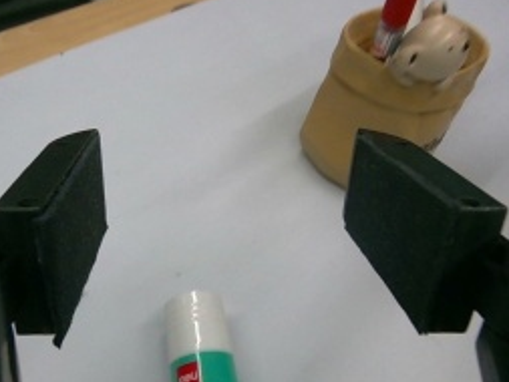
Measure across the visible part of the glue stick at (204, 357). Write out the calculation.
True size ≈ 2.4 cm
Edges: (170, 362), (232, 354)
Size in pixels = sqrt((232 - 170)^2 + (362 - 354)^2) = 63 px
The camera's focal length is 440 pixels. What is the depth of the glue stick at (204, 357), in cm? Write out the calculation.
Distance from the camera = focal length * true size / size in pixels = 440 * 2.4 / 63 = 16.8 cm
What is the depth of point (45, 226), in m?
0.074
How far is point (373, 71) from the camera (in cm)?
20.5
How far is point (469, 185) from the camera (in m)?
0.079
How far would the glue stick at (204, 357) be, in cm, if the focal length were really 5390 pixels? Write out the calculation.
Distance from the camera = focal length * true size / size in pixels = 5390 * 2.4 / 63 = 205.3 cm
